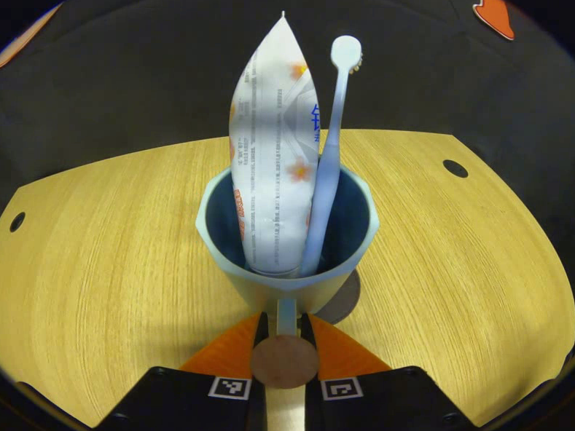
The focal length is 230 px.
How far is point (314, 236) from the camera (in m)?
0.111
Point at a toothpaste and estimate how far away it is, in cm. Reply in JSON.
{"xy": [274, 103], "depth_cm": 7.7}
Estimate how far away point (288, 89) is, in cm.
7.5
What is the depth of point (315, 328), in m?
0.107
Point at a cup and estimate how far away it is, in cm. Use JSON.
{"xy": [352, 221], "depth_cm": 12.4}
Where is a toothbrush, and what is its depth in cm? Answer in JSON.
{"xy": [345, 46], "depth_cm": 8.5}
